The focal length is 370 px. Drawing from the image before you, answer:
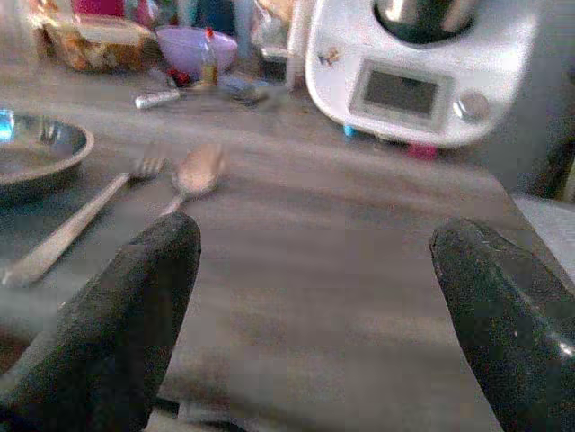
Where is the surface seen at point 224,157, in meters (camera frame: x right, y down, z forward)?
(-0.060, -0.052, 0.354)

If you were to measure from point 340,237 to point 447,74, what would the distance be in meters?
0.309

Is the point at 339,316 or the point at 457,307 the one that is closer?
the point at 457,307

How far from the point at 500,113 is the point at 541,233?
172mm

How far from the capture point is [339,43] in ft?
1.579

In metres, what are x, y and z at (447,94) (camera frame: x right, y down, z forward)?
(0.199, -0.143, 0.443)

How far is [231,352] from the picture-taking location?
0.169 m

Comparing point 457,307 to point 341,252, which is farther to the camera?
point 341,252

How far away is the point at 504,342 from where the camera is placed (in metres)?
0.068

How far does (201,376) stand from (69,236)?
0.124 meters

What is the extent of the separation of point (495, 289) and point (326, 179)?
11.07 inches

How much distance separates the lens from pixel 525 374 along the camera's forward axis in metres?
0.063

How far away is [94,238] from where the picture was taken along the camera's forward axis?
22.5cm

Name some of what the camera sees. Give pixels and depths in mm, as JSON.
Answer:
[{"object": "small display panel", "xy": [400, 91], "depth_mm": 454}]

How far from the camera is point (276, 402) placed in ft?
0.504

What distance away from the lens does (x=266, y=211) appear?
28.1cm

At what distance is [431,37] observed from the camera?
1.518 ft

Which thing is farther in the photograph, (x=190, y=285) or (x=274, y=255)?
(x=274, y=255)
